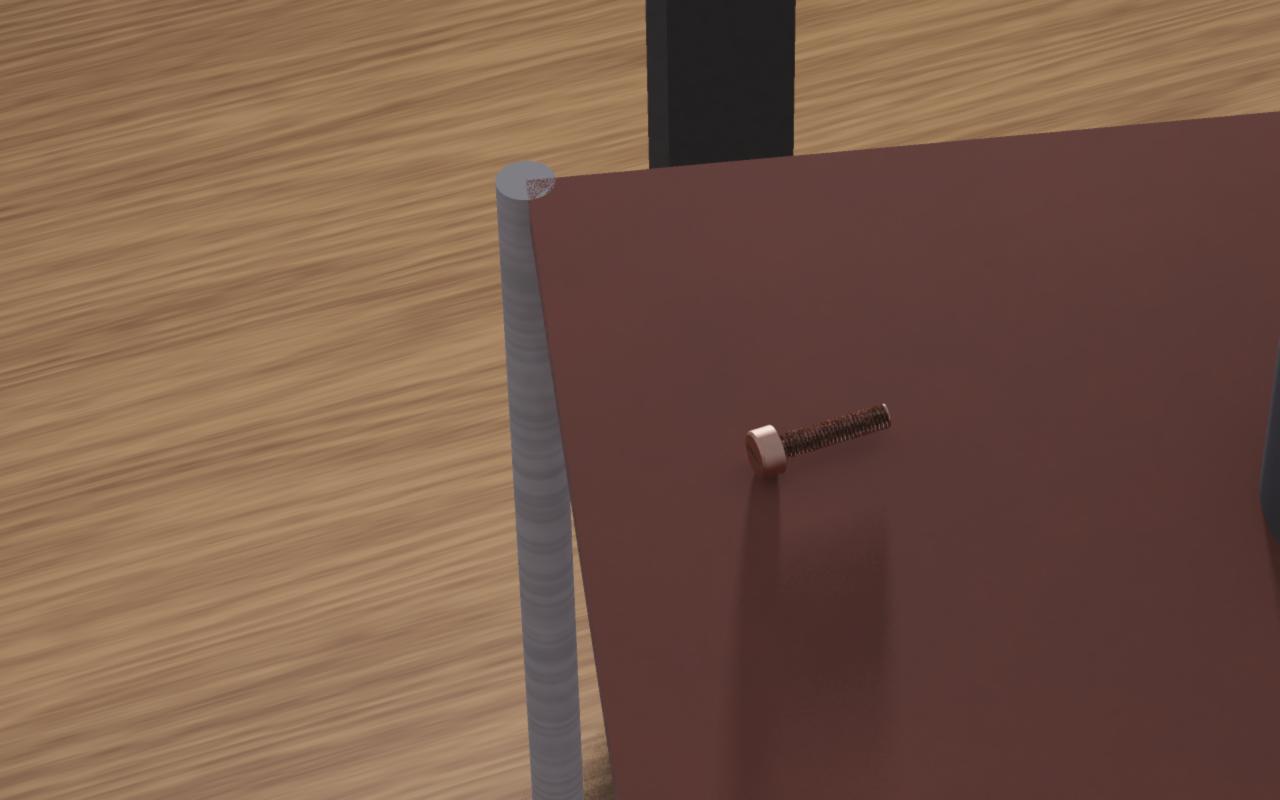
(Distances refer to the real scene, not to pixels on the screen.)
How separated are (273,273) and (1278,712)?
7.295 ft

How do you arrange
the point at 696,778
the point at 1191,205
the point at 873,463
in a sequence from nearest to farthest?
the point at 696,778 → the point at 873,463 → the point at 1191,205

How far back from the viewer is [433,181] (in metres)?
2.90

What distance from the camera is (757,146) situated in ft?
7.14

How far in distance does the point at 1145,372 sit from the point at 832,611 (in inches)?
3.51

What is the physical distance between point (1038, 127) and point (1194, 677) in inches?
91.10

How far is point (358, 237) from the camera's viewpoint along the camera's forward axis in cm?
285.7

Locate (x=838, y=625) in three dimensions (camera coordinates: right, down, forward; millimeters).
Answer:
(36, 41, 663)

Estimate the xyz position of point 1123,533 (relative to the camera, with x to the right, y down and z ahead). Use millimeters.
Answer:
(90, 25, 679)

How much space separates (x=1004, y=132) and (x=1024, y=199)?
220.5 centimetres

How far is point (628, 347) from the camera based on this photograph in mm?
718

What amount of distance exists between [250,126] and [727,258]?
2.26 metres

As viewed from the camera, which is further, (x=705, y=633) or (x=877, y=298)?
(x=877, y=298)

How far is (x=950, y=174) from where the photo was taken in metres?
0.76

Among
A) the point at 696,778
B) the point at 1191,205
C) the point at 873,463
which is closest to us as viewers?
the point at 696,778

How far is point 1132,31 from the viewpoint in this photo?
9.935ft

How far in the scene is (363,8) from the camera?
3.07m

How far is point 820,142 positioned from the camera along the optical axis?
9.616 feet

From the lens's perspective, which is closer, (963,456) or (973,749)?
(973,749)

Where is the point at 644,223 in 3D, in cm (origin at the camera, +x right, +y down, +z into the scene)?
(0.1, -3.6, 74.5)

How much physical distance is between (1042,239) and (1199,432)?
6.2 centimetres

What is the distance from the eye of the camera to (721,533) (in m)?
0.68
